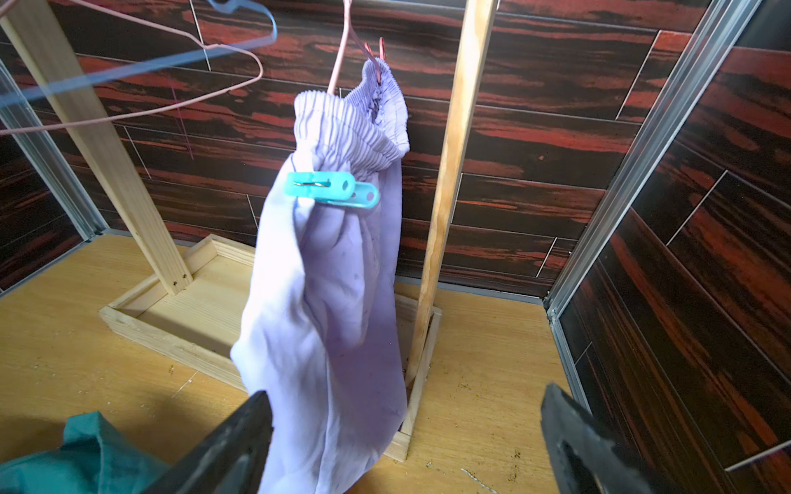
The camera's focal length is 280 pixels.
Query: In this picture, the light blue clothespin at column 331, row 191 is left of the gripper or right? Tell me briefly.
Result: left
Query: how far forward must the claw go to be level with the light blue clothespin at column 331, row 191
Tell me briefly.
Result: 8.3 cm or so.
Query: Does pointing the jaws straight at the light blue clothespin at column 331, row 191 require an upward or a downward shift in the gripper camera image? Tell me briefly.
Result: I'd say up.
